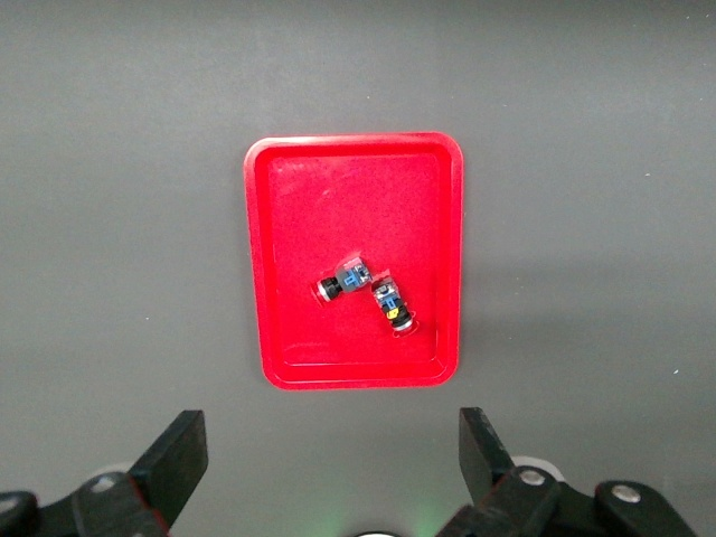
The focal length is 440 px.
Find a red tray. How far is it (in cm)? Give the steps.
Position in the image: (336, 190)
Edge pixels: (352, 135), (360, 387)
Size in the image = √((360 - 352)² + (387 - 135)²) = 252 px
Real size ≈ 33.1 cm
Depth = focal length × real size / size in the image = 440 × 33.1 / 252 = 57.8 cm
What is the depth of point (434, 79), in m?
0.52
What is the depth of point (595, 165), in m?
0.55
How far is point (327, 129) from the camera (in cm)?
53.5
